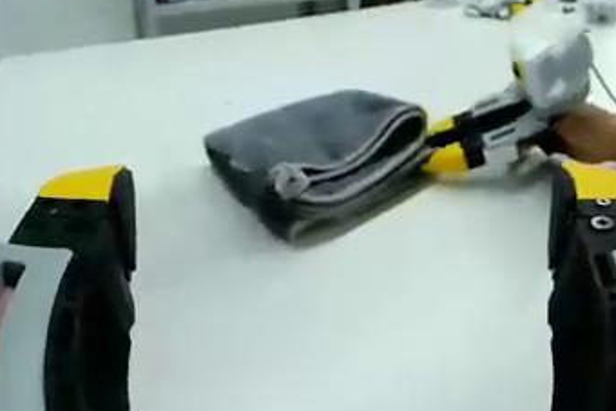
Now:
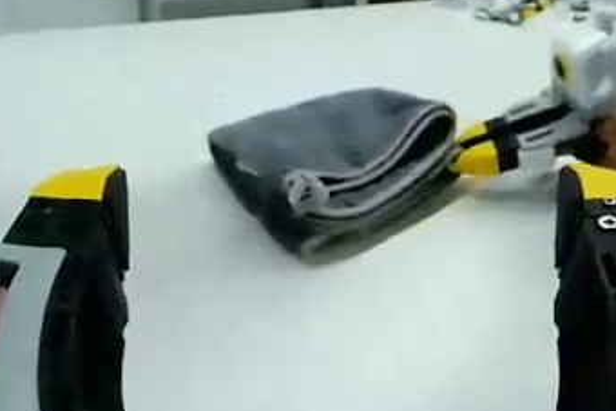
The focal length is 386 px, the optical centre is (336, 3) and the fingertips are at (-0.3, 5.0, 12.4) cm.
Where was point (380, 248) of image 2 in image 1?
[360, 229]
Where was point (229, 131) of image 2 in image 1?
[223, 134]
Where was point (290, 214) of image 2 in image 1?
[280, 204]
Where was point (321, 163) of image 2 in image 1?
[304, 157]
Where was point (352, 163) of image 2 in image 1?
[332, 157]
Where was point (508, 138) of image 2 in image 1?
[474, 136]
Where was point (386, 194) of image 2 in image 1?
[363, 184]
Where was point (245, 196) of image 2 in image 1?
[239, 191]
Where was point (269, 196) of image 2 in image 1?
[260, 190]
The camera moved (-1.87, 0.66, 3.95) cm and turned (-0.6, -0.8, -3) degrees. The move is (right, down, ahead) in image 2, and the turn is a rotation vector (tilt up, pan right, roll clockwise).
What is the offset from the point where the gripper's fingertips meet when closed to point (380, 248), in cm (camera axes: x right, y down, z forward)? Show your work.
In image 1: (360, 229)
Lens distortion: too large to triangulate
Depth ≈ 24.3 cm
Right of the camera ≈ 3.2 cm
Down from the camera ≈ 18.2 cm
From the fingertips = (right, down, depth) - fingertips = (3.2, 18.2, 24.3) - (-0.3, 5.0, 12.4) = (3.5, 13.2, 11.9) cm
Between the fingers? no
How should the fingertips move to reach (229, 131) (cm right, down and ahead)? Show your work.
In image 1: (223, 134)
Lens distortion: too large to triangulate
Depth ≈ 30.9 cm
Right of the camera ≈ -9.2 cm
Down from the camera ≈ 11.0 cm
From the fingertips = (right, down, depth) - fingertips = (-9.2, 11.0, 30.9) - (-0.3, 5.0, 12.4) = (-8.9, 6.0, 18.5) cm
Between the fingers? no
